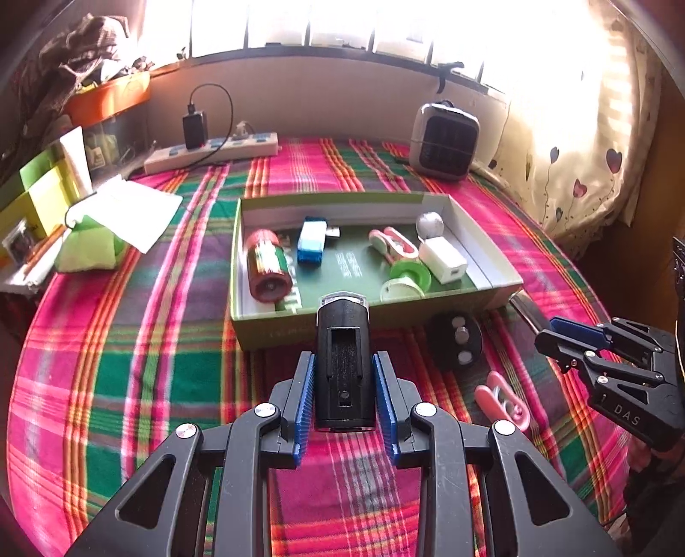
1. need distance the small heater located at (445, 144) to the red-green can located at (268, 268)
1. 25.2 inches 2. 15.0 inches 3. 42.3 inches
2
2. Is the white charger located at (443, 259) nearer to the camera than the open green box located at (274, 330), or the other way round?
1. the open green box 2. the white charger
1
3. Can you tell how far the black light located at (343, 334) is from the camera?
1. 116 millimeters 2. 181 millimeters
1
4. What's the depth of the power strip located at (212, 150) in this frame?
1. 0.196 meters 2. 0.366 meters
2
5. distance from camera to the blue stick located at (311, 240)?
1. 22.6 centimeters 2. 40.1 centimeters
1
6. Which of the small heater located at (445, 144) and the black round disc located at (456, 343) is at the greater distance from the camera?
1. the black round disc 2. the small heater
2
